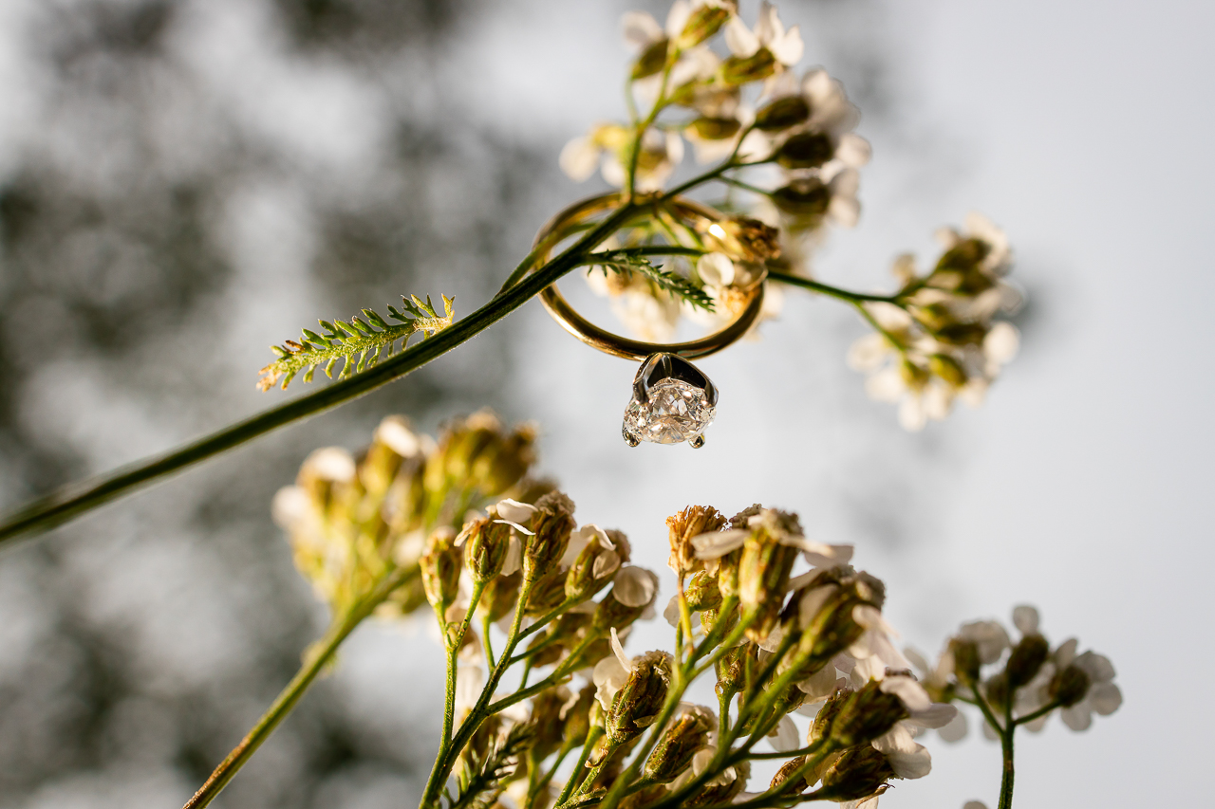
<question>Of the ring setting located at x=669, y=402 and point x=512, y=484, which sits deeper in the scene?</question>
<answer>Point x=512, y=484</answer>
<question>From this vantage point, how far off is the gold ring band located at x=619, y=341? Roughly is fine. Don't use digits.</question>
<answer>Three inches</answer>
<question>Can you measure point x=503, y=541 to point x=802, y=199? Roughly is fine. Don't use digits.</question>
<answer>Two inches</answer>
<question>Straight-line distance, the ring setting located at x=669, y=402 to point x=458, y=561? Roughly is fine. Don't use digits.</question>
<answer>One inch</answer>
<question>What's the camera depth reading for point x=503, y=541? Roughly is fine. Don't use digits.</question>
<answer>Three inches</answer>
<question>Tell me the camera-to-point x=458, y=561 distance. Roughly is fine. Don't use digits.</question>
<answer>Three inches</answer>
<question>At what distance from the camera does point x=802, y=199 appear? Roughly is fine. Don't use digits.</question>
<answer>Four inches</answer>
